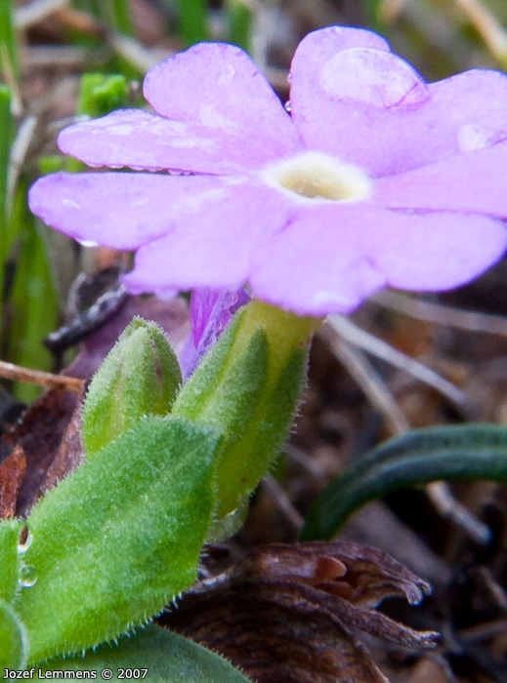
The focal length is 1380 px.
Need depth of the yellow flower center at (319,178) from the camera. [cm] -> 5.1cm.
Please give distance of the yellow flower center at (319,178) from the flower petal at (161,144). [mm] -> The distance is about 6mm.
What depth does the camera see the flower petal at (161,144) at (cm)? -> About 4.9cm from the camera.
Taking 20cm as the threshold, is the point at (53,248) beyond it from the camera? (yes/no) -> no
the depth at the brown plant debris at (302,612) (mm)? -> The brown plant debris at (302,612) sits about 55mm away.
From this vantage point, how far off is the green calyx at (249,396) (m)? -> About 0.050m from the camera.
